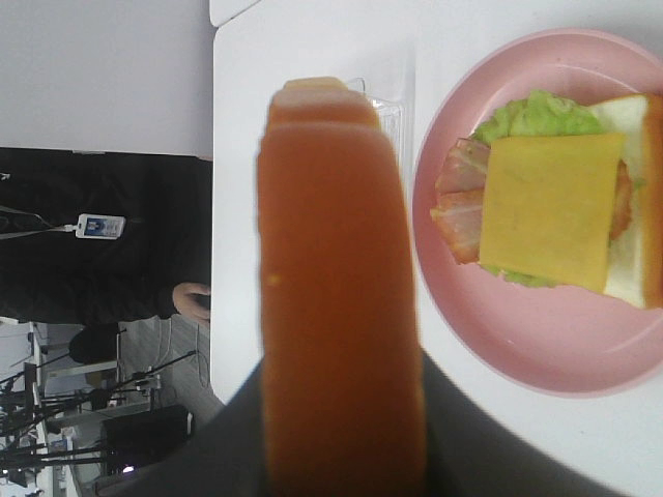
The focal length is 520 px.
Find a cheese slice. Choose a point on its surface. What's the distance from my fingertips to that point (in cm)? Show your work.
Where the fingertips would meet: at (331, 364), depth ≈ 12.0 cm
Cheese slice: at (549, 199), depth ≈ 28.9 cm
Ahead = object depth − fingertip depth = 28.9 − 12.0 = 16.9 cm
Right of the fingertips ≈ 12.1 cm
Down from the fingertips ≈ -4.8 cm
Straight-line distance = √(ahead² + right² + down²) = √(16.9² + 12.1² + (-4.8)²) = 21.3 cm
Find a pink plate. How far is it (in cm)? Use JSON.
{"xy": [567, 341], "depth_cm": 32.0}
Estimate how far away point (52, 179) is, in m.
1.210
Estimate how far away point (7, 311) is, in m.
1.227
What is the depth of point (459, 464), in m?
0.066
